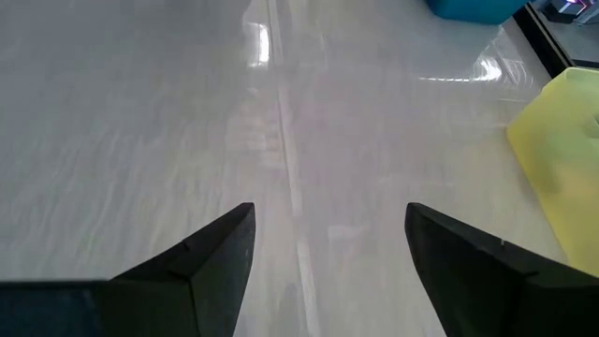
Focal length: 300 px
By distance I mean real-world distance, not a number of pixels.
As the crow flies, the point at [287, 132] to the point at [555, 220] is 0.228 m.
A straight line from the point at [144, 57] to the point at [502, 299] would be 0.261 m long.
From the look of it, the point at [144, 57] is 0.233 m from the camera.
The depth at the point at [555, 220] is 0.243 m.
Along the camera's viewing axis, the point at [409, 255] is 0.207 m out.
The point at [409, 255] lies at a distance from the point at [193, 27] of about 0.252 m.
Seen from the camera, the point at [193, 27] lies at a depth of 0.261 m.
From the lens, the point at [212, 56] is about 0.250 m away.
